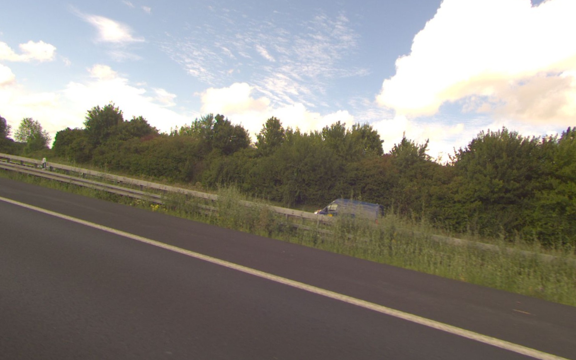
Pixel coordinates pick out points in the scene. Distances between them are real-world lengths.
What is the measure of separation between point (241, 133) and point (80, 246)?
4843 cm

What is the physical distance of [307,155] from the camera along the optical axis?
46543mm

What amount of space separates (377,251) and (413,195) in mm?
31895

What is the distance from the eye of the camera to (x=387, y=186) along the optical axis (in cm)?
4177

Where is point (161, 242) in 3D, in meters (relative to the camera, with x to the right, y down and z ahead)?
(-2.53, 1.23, 8.49)

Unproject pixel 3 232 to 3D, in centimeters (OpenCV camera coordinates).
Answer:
(-496, 88, 764)

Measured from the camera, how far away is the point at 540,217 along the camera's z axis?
114 ft

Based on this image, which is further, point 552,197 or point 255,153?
point 255,153

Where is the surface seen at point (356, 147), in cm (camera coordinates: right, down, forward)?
(864, -392, 5090)

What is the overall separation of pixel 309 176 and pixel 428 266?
37.1 m

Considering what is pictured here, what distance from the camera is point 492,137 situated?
127 ft

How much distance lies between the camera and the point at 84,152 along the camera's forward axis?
63290 millimetres

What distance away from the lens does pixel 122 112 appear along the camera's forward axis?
66.0 m

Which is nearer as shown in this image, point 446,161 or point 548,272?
point 548,272

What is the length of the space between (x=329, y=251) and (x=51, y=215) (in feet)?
22.6

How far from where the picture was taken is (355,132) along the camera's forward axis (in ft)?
168

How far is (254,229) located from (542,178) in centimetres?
3420

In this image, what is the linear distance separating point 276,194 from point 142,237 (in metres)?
37.8

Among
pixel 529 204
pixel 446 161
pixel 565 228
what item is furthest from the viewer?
pixel 446 161

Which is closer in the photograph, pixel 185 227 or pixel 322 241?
pixel 185 227

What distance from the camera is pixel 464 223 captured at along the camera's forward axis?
37.3 metres

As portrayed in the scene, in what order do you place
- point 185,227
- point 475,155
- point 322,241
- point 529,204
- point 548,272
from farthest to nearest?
point 475,155 > point 529,204 > point 322,241 > point 185,227 > point 548,272

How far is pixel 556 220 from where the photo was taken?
113 ft
